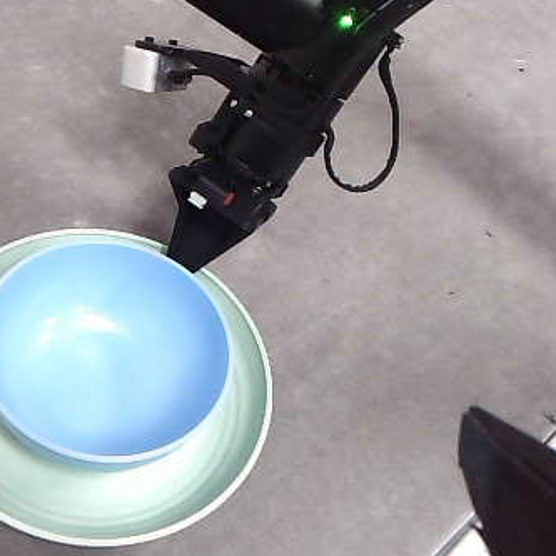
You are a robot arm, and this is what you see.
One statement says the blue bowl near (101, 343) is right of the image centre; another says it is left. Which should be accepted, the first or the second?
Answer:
The second.
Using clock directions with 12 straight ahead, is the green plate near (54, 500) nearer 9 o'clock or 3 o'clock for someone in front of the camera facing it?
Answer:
3 o'clock.
